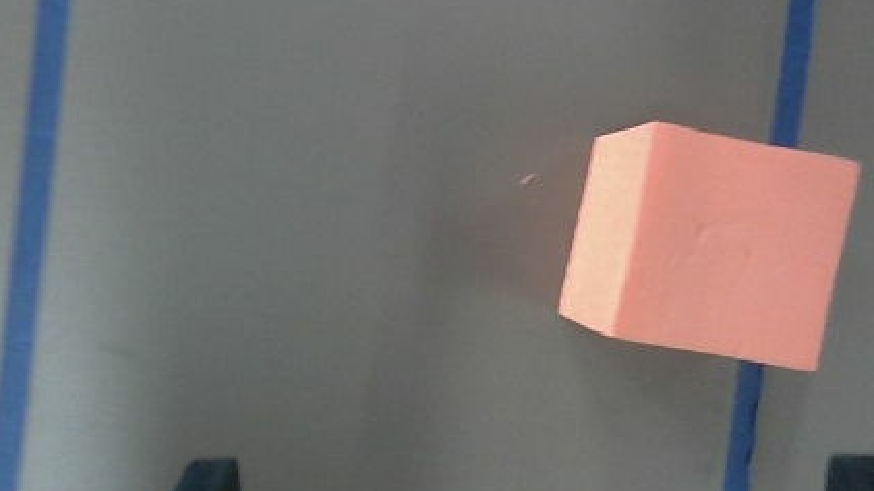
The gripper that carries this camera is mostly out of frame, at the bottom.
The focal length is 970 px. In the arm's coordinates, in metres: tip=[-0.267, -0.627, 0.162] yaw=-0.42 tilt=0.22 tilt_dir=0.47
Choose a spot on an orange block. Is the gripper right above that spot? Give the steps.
Orange block: at (707, 243)
Where the gripper would land: (437, 353)
Gap right in the image ≈ 0.069 m
Gap up in the image ≈ 0.037 m
Image right, in the arm's axes = (cos(yaw), sin(yaw)) = (cos(-0.42), sin(-0.42)) = (0.913, -0.408)
Image up, in the arm's axes = (-sin(yaw), cos(yaw)) = (0.408, 0.913)
Move = gap right * image right + gap up * image up = 0.069 * (0.913, -0.408) + 0.037 * (0.408, 0.913) = (0.078, 0.006) m
New position = tip + move = (-0.267, -0.627) + (0.078, 0.006) = (-0.189, -0.621) m
Distance to move = sqrt(0.078^2 + 0.006^2) = 0.078 m
Lined up (within 0.02 m)? 0.078 >= 0.02, so no
